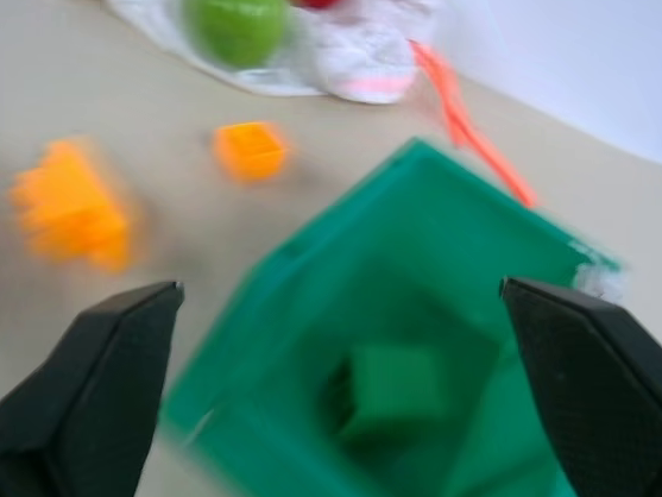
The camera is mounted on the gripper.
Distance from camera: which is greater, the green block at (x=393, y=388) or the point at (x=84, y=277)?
the point at (x=84, y=277)

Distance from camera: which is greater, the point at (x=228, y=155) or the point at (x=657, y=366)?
the point at (x=228, y=155)

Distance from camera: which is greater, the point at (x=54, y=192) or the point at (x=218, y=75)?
the point at (x=218, y=75)

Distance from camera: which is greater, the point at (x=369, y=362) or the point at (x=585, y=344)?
the point at (x=369, y=362)

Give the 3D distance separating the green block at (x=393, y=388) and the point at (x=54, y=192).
0.171 m

